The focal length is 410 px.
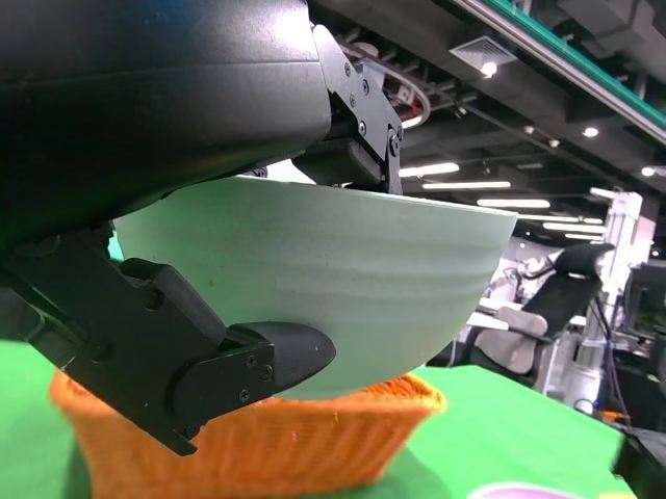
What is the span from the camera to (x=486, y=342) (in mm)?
1948

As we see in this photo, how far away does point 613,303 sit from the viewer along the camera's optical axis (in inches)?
91.38

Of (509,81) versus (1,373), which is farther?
(509,81)

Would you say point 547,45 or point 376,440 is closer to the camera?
point 376,440

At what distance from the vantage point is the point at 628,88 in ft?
12.541

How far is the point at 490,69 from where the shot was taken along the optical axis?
406.2cm

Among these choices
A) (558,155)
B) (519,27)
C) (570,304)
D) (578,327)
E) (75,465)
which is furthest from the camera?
(558,155)

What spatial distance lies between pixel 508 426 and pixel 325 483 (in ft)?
1.075

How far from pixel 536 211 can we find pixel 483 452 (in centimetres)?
640.7

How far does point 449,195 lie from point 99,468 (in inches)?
254.29

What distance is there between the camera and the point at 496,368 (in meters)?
1.867

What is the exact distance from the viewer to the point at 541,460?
0.466 meters

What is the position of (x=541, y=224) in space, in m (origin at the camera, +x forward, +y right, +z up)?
(6.089, 3.036, 0.396)

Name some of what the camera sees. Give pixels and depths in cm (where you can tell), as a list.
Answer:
- basket [261,452]: 28.9 cm
- bowl [343,282]

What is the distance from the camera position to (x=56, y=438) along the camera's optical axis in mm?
316

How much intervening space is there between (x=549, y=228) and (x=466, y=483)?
254.77 inches

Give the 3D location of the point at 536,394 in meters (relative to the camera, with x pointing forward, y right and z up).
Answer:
(0.725, 0.354, -0.259)

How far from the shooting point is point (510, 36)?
3332 mm
